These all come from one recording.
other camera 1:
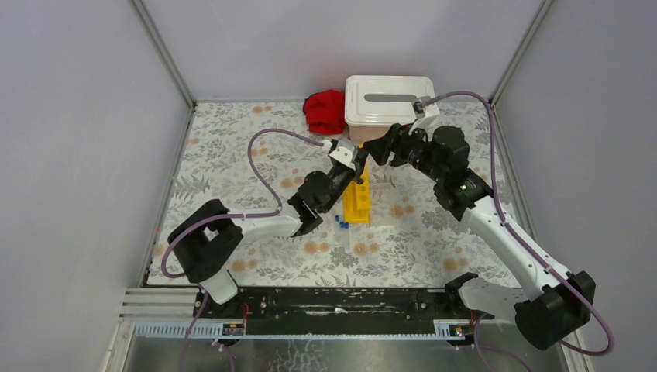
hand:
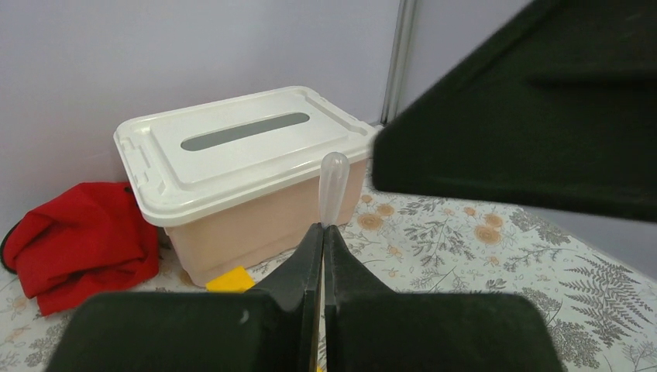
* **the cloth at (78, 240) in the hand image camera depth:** 0.394 meters
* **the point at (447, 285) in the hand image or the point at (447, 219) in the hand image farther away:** the point at (447, 219) in the hand image
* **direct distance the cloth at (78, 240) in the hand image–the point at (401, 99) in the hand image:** 0.681 meters
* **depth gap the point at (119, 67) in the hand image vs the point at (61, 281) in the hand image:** 0.070 meters
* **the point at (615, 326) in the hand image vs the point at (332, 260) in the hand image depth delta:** 0.301 meters
